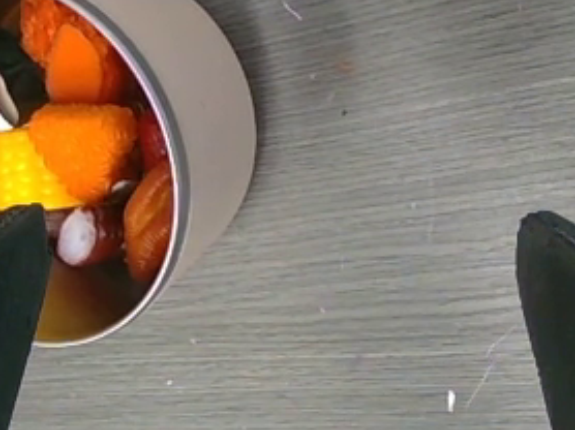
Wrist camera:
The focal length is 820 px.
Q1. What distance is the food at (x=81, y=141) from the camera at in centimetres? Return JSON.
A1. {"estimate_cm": 24.5}

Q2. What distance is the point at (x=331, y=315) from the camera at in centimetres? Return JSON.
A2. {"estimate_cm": 28.6}

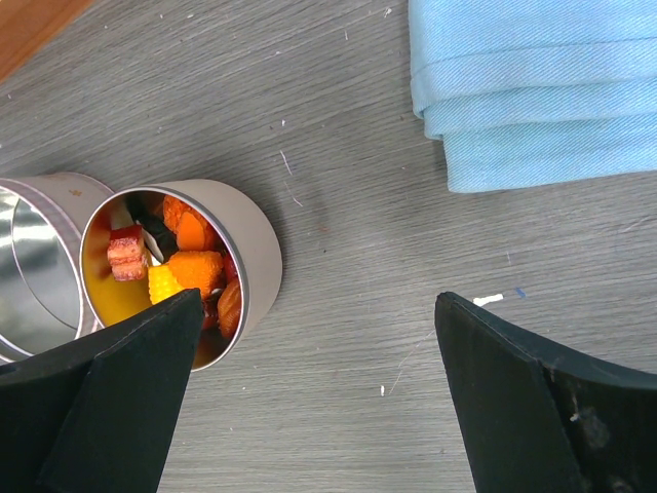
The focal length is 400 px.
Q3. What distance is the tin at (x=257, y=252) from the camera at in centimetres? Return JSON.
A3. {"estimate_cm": 23.3}

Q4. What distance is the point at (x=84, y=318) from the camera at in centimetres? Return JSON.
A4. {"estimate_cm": 26.3}

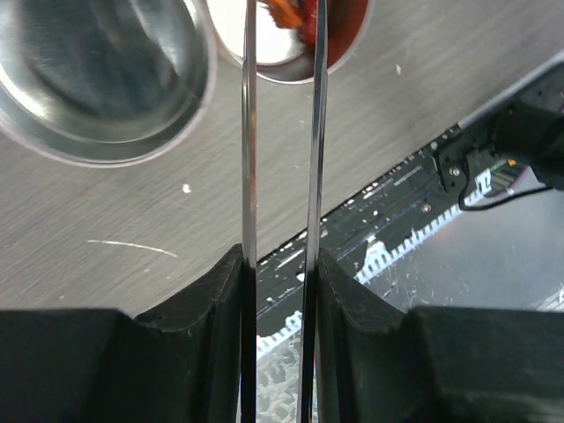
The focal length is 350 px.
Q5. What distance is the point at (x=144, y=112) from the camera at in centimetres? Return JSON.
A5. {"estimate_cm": 27.3}

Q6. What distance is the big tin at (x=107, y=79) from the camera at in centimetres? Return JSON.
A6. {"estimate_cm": 25.4}

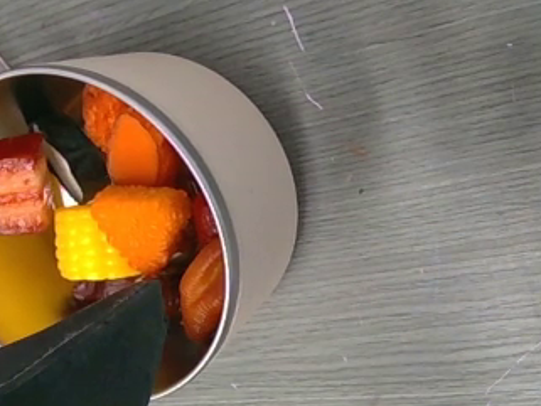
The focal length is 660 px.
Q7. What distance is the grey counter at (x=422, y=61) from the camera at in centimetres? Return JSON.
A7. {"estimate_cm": 22.4}

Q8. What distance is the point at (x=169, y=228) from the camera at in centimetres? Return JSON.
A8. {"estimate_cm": 23.4}

